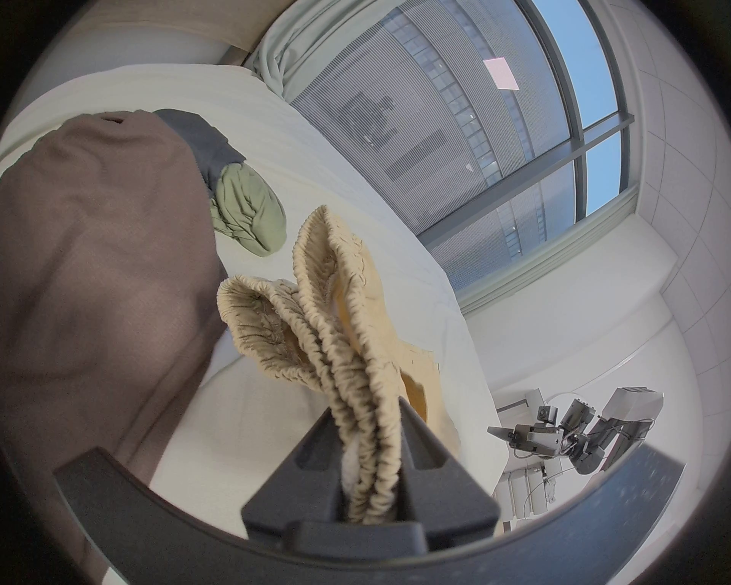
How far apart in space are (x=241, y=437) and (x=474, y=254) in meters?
1.91

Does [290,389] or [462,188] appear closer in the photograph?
[290,389]

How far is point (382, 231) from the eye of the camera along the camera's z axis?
68.4 centimetres

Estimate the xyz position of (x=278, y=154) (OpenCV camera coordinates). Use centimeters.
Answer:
(-19.3, -31.0, 36.1)

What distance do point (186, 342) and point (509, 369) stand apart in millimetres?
2434

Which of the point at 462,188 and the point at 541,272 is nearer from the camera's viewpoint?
the point at 462,188

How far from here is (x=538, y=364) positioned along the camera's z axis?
1.55 meters

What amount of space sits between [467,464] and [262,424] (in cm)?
51.8

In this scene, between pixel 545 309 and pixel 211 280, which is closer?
pixel 211 280

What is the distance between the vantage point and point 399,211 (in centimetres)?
138.4

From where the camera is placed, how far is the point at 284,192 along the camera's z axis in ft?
1.05

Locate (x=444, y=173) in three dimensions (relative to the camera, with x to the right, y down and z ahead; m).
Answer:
(0.540, -0.824, 1.164)

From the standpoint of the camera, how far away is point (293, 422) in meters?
0.16

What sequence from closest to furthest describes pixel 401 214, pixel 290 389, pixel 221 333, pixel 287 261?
pixel 221 333 < pixel 290 389 < pixel 287 261 < pixel 401 214

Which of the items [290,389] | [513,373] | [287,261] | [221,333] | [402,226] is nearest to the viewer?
[221,333]

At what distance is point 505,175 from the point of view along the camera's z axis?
3.798 ft

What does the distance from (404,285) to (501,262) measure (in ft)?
5.61

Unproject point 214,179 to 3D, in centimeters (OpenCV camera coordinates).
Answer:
(-16.6, -12.5, 16.5)

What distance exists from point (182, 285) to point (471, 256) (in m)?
1.90

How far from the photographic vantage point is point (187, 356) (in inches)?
3.98

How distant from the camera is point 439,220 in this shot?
146.4 cm

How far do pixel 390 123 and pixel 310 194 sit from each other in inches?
37.07

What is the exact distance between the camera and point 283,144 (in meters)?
0.41
